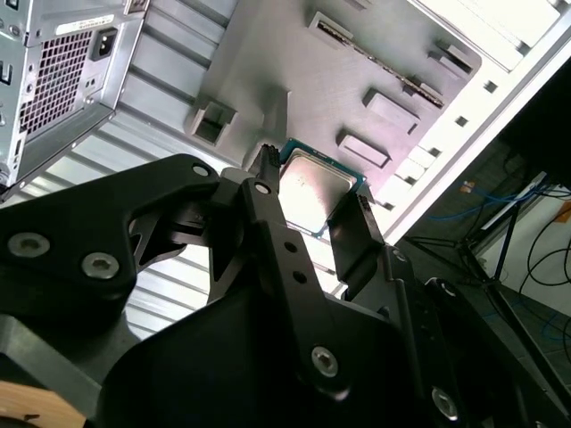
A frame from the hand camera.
How far apart, point to point, are the cpu at (318,182) and the grey fixture plate at (294,79)? Answer in a sentence. Answer: The real-world distance between the cpu at (318,182) and the grey fixture plate at (294,79) is approximately 21.6 centimetres.
So how far away from us is the grey fixture plate at (294,79) in this picture? Answer in a sentence. Answer: Relative to the camera, the grey fixture plate at (294,79) sits at a depth of 33.2 centimetres.
depth from camera for the cpu at (318,182)
Tell me briefly. Answer: The cpu at (318,182) is at a depth of 14.7 centimetres.
What's the distance to pixel (466,180) from the camera position? Tell me briefly. Answer: Looking through the camera, pixel (466,180) is about 135.0 centimetres away.
